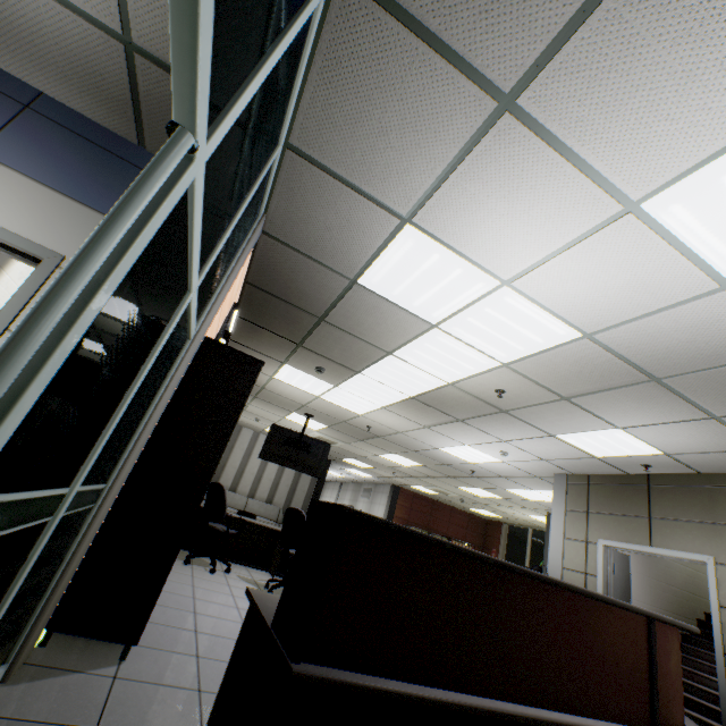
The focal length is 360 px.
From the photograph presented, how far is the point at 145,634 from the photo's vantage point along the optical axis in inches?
109

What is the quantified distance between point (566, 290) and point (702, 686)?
7.72m

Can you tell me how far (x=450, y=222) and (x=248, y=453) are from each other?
1226cm

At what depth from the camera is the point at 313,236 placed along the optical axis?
3.20 meters

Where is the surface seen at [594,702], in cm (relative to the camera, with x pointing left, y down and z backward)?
(-90, 131, -140)

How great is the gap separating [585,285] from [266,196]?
8.49 feet

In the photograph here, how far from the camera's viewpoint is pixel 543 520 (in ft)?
40.9

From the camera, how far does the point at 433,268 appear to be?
312 centimetres

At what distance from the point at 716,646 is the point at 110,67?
8209 millimetres

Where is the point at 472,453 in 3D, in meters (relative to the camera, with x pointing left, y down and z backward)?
(-2.34, 1.93, -7.75)

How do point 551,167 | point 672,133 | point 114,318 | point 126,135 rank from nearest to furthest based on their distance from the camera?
point 114,318 → point 672,133 → point 551,167 → point 126,135

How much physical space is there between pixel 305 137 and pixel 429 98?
33.3 inches

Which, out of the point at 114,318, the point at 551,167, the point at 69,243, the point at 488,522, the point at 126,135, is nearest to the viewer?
the point at 114,318

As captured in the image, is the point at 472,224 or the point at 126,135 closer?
the point at 472,224

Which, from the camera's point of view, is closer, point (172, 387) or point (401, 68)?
point (401, 68)

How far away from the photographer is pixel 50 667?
2027 millimetres

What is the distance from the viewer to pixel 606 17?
151 cm

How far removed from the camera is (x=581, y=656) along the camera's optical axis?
4.70 ft

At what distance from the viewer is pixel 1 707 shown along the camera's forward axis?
1.64 metres

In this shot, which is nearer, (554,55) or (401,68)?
(554,55)

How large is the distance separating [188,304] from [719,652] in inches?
271

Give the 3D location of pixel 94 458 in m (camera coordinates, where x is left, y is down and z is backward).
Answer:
(1.16, 0.41, -1.57)

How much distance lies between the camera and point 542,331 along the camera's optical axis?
3453 millimetres
